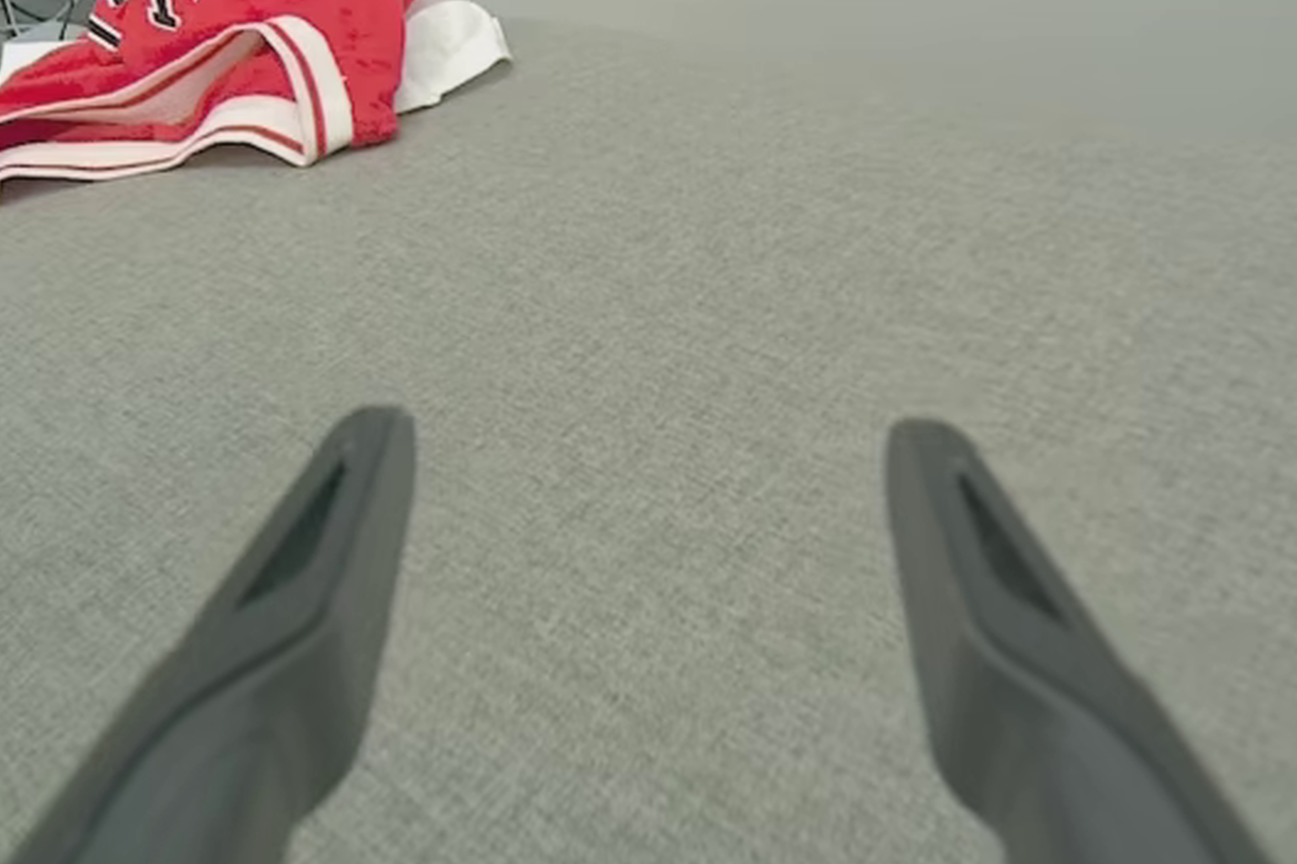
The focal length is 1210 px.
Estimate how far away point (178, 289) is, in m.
0.351
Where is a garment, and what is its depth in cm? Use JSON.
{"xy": [279, 30], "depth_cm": 42.3}
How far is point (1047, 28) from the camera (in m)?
0.671
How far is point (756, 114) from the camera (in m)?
0.412
